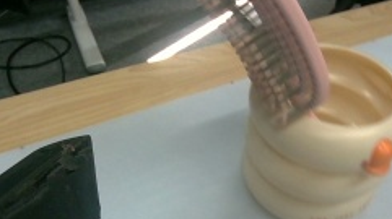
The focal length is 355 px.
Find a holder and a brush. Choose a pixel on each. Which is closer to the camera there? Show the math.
Holder: at (329, 157), depth ≈ 19.4 cm
Brush: at (262, 20), depth ≈ 14.6 cm
Depths: 14.6 < 19.4
Closer: brush
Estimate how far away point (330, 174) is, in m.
0.21
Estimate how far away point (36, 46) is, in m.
1.43
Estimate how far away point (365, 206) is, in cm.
25.3
